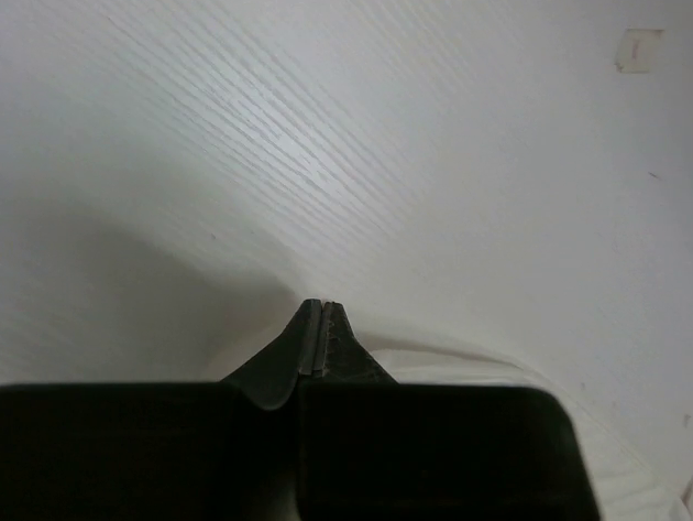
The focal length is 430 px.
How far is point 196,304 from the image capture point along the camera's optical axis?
167mm

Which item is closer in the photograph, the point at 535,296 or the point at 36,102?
the point at 36,102

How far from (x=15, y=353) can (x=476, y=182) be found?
198mm

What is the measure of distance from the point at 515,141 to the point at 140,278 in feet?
0.576

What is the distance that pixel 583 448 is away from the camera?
281 mm

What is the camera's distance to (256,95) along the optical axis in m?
0.158

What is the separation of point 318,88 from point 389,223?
0.206 ft

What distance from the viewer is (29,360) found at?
0.489ft

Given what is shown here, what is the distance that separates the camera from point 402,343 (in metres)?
0.207

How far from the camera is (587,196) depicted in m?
0.232

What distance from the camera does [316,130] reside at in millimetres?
169

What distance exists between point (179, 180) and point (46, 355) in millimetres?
79

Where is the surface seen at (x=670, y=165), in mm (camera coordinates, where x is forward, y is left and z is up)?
(251, -188, 55)

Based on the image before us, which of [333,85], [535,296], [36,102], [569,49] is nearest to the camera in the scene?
[36,102]

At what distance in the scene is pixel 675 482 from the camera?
1.095 ft

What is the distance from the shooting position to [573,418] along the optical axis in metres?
0.270

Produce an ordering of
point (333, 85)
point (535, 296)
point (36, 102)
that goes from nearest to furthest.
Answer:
point (36, 102) < point (333, 85) < point (535, 296)

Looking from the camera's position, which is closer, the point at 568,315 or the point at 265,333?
the point at 265,333

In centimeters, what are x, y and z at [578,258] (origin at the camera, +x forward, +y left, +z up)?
(24.0, -12.8, 0.1)

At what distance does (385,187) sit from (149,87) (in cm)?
9.7

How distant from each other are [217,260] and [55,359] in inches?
2.64

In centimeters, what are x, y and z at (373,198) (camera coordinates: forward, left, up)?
(18.5, -1.1, 2.6)

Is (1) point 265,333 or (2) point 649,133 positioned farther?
(2) point 649,133
